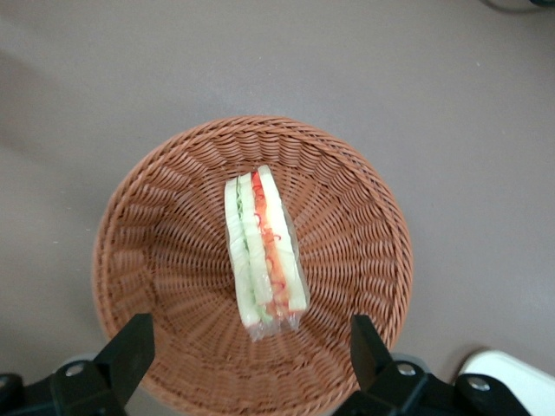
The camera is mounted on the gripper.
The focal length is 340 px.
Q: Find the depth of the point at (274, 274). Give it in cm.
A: 24.5 centimeters
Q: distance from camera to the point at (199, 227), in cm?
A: 34.2 centimeters
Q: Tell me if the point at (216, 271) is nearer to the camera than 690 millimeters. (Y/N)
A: Y
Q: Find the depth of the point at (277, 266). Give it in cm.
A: 24.9 centimeters
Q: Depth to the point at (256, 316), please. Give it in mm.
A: 233 millimeters
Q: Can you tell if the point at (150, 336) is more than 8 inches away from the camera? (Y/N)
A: N
